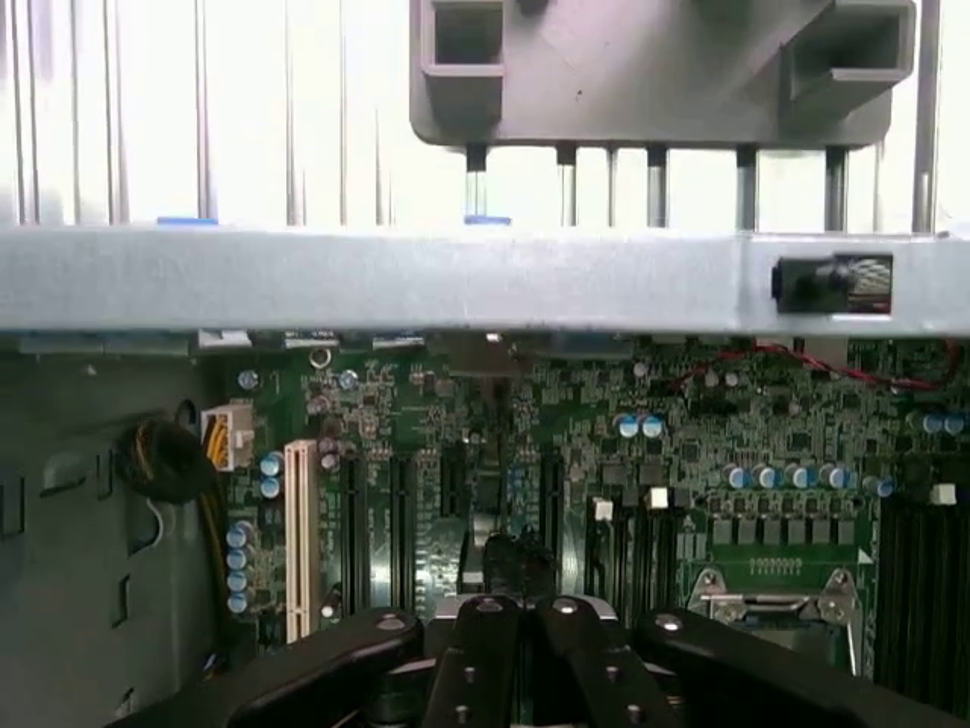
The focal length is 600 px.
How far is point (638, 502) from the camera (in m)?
0.241
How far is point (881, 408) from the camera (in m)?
0.247
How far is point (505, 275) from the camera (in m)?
0.095
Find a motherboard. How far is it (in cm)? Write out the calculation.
Position in the image: (713, 476)
Endpoints: (227, 497), (882, 508)
Size in the image = √((882 − 227)² + (508 − 497)²) = 655 px
True size ≈ 27.5 cm
Distance from the camera = focal length × true size ÷ size in the image = 600 × 27.5 ÷ 655 = 25.2 cm
